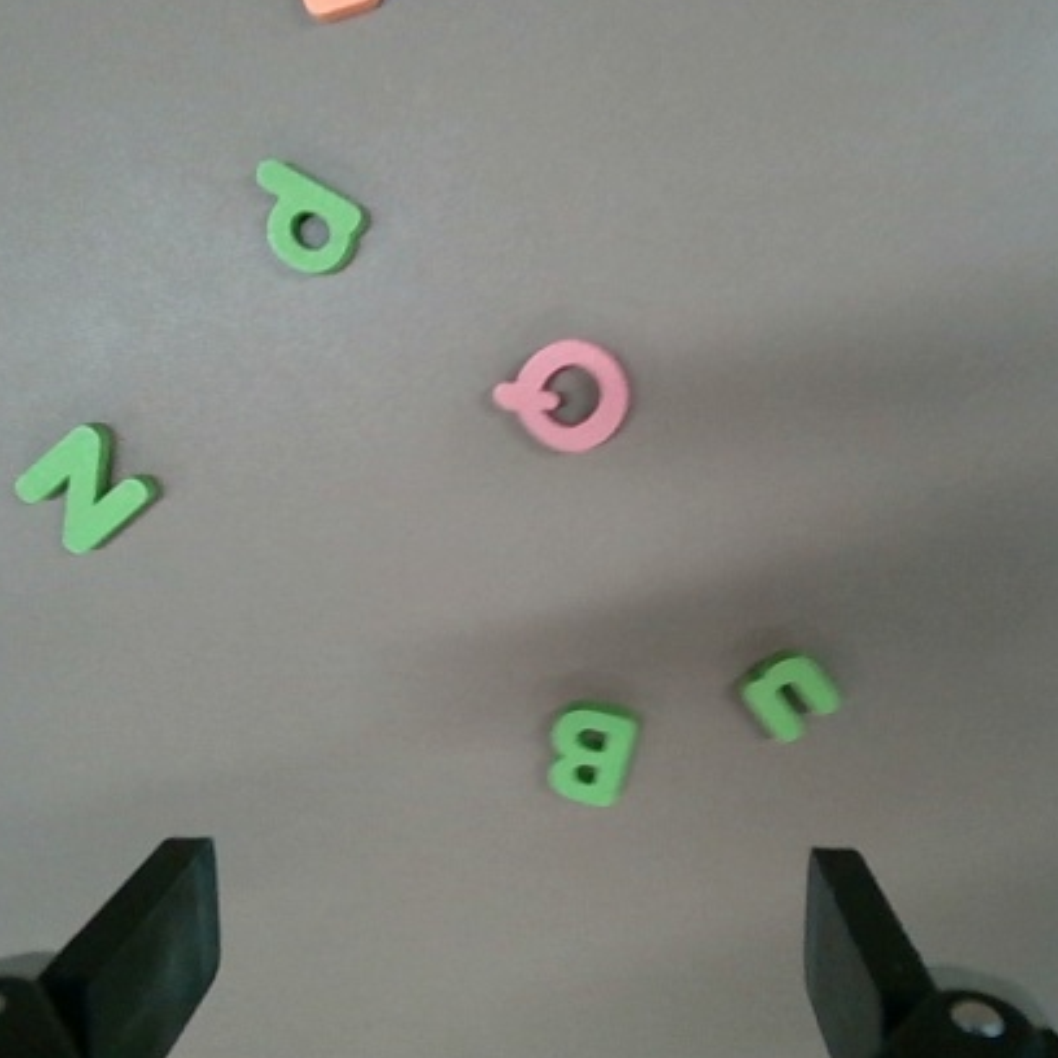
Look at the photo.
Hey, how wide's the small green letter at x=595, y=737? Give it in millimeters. Approximately 25 mm.
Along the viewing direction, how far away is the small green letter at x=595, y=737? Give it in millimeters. Approximately 326 mm.
